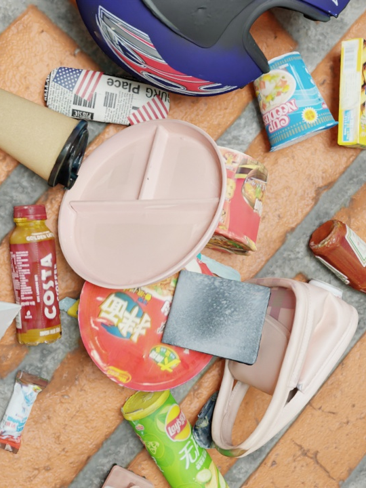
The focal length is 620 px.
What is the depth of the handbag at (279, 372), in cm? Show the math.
Edges: (296, 280), (242, 457)
Real size ≈ 23.5 cm
Apparent size = sqrt((296 - 242)^2 + (457 - 280)^2) = 185 px
Distance = focal length * real size / apparent size = 620 * 23.5 / 185 = 78.8 cm
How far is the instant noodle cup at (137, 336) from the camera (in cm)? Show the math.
Edges: (88, 355), (211, 355)
Real size ≈ 16.0 cm
Apparent size = 211 - 88 = 123 px
Distance = focal length * real size / apparent size = 620 * 16.0 / 123 = 80.7 cm
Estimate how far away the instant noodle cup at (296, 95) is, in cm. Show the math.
Edges: (272, 58), (306, 138)
Real size ≈ 11.7 cm
Apparent size = sqrt((306 - 272)^2 + (138 - 58)^2) = 87 px
Distance = focal length * real size / apparent size = 620 * 11.7 / 87 = 83.4 cm
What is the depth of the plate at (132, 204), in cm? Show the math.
Edges: (141, 122), (141, 286)
Real size ≈ 19.9 cm
Apparent size = 286 - 122 = 164 px
Distance = focal length * real size / apparent size = 620 * 19.9 / 164 = 75.2 cm
